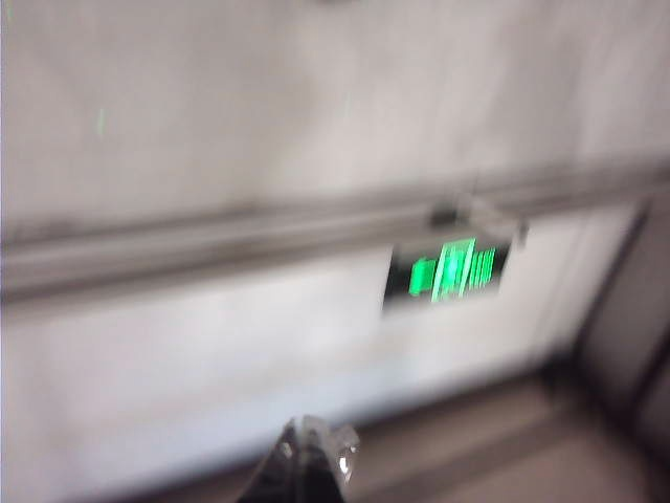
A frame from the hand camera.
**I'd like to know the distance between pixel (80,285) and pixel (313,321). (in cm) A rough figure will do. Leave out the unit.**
69

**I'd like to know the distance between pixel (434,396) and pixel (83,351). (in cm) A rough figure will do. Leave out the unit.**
106

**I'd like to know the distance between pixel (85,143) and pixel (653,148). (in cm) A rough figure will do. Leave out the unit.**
82

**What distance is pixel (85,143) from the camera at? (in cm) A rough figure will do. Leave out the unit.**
44

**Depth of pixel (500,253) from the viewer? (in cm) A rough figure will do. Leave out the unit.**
128

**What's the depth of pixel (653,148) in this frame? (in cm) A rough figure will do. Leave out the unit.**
78

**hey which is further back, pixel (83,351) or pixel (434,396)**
pixel (434,396)

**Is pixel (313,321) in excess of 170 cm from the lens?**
No

